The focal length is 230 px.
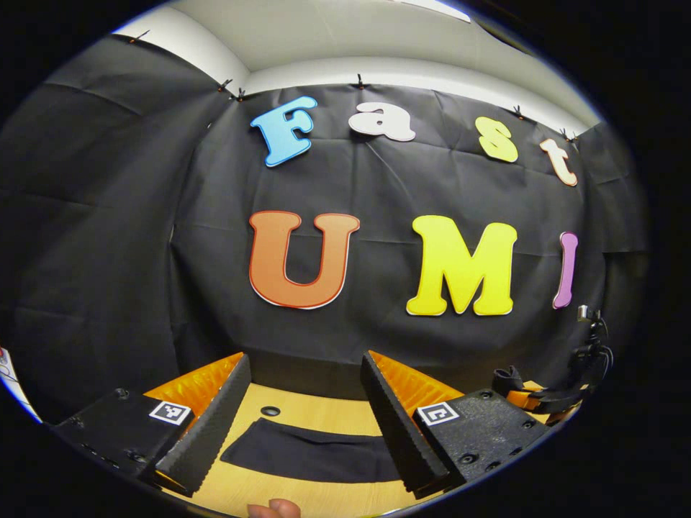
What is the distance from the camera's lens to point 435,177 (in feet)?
2.363

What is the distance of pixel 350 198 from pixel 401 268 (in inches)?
11.82

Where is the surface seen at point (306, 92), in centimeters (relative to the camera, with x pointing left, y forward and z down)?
(14.3, 80.3, -89.0)

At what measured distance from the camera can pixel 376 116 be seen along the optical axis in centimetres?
76.8

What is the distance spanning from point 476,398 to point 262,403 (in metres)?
0.793

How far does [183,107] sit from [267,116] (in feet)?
1.273

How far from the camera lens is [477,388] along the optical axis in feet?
2.081

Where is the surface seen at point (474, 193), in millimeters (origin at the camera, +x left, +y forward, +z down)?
(-469, 703, -263)

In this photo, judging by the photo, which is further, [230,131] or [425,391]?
[230,131]

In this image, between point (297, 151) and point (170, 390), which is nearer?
point (170, 390)

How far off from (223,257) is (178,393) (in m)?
0.705

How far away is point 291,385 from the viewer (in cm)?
69.2

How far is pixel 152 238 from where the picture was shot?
56.5 centimetres

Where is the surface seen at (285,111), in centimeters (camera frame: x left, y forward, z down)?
(22.9, 78.3, -72.8)

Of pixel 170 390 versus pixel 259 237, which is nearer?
pixel 170 390

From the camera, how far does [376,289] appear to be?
68.8cm

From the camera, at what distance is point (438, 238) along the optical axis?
0.689 meters

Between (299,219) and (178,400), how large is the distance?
699 millimetres

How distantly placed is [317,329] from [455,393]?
635 millimetres

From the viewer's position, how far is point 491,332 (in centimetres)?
64.4

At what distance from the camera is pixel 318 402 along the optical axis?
665 mm
